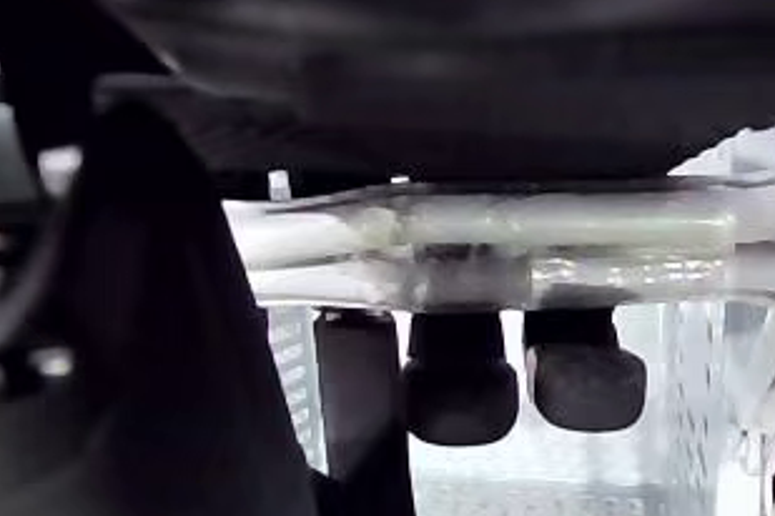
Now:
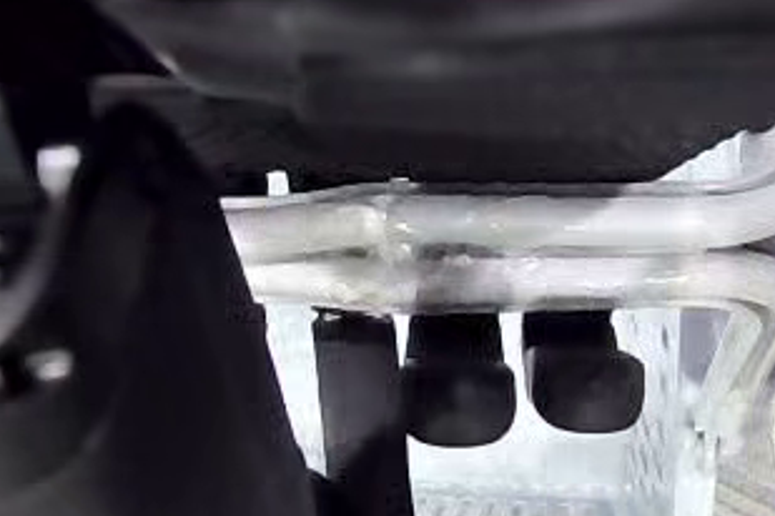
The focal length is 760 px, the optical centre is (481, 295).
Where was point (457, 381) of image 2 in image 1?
moved
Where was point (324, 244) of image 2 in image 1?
moved
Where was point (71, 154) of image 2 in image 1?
on the gripper
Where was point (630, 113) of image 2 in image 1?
on the gripper
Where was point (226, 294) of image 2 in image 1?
on the gripper
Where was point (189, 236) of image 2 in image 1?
on the gripper
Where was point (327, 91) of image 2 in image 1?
on the gripper
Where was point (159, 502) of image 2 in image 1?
on the gripper
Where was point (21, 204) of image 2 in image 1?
on the gripper
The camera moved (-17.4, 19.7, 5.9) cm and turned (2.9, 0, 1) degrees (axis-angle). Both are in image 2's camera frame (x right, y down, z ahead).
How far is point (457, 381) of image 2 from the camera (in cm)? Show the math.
Match in image 1: it moved, so can't triangulate
Depth by eye ≈ 12.7 cm
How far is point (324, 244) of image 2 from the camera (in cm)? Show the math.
Match in image 1: it moved, so can't triangulate
Depth by eye ≈ 9.5 cm
